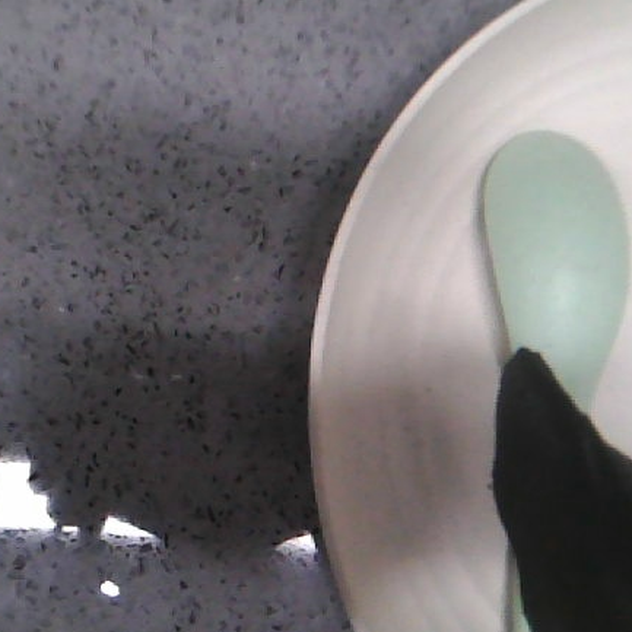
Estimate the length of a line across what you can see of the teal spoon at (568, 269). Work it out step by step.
Physical size ≈ 3.1 cm
Opposite edges: (496, 282), (628, 259)
Size in the image = √((628 - 496)² + (282 - 259)²) = 134 px
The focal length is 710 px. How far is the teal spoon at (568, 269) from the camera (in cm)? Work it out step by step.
Distance = focal length × physical size / size in the image = 710 × 3.1 / 134 = 16.4 cm
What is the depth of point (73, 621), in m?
0.171
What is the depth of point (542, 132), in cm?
18.3
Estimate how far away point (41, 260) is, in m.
0.182
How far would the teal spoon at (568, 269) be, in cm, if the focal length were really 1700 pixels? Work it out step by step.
Distance = focal length × physical size / size in the image = 1700 × 3.1 / 134 = 39.3 cm
